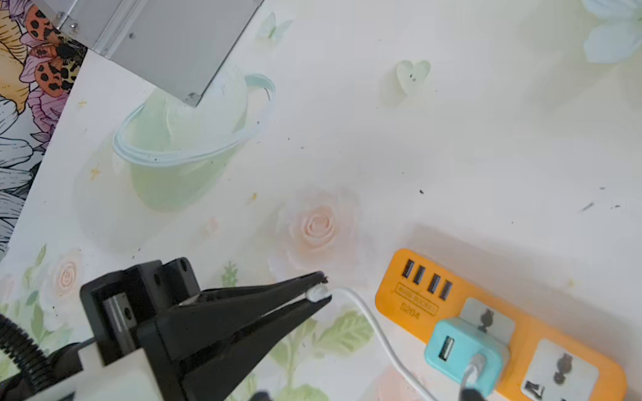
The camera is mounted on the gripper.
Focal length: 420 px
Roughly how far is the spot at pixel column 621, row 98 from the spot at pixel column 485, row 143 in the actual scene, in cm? 10.1 cm
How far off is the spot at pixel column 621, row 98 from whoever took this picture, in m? 0.280 m
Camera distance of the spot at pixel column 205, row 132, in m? 0.514 m
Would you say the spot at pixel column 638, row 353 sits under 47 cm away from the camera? yes
